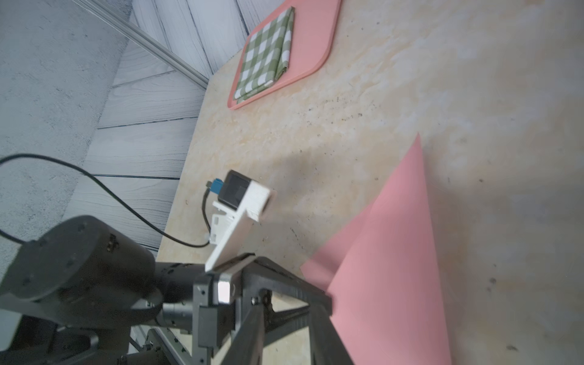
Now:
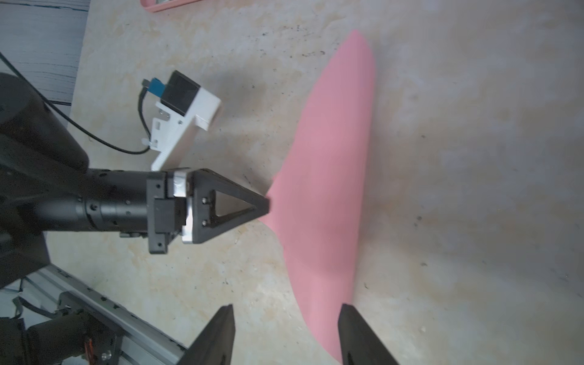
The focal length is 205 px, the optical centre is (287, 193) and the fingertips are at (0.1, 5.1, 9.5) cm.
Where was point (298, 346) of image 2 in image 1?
out of view
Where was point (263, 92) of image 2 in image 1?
[309, 154]
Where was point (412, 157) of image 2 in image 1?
[471, 206]
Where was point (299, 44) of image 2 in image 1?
[339, 111]
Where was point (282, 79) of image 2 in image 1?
[324, 141]
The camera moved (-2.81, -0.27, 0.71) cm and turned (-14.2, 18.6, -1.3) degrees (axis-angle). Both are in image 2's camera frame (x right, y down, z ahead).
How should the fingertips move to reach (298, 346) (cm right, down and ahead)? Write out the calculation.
In image 1: out of view, so can't triangulate
Depth by eye ~ 21.2 cm
Right of the camera ~ 1.1 cm
Down from the camera ~ 14.8 cm
From the fingertips = (right, down, depth) - fingertips = (1.1, 14.8, 21.2) - (0.1, 5.1, 9.5) = (1.0, 9.7, 11.7) cm
Would the fingertips close on that exact spot? no
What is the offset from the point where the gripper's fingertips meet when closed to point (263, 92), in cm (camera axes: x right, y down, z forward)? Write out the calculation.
In image 1: (309, 154)
Lens distortion: small
Without the rotation = (309, 154) rotated by (14.2, -18.6, 1.3) degrees = (242, 96)
Shift in x = 242 - 263 = -21 px
Pixels from centre = 242 - 287 = -45 px
Depth = (focal length * move right - pixels from centre * move ahead) / shift = (205 * (-2.81) - (-45) * 0.71) / (-21) = (-576.05 - (-31.95)) / (-21) = -544.1 / (-21) = 25.9 cm
Right of the camera ~ -3.0 cm
Down from the camera ~ -12.0 cm
From the fingertips = (right, down, depth) - fingertips = (-3.0, -12.0, 25.9) - (0.1, 5.1, 9.5) = (-3.1, -17.1, 16.4) cm
Would the fingertips close on that exact spot? no
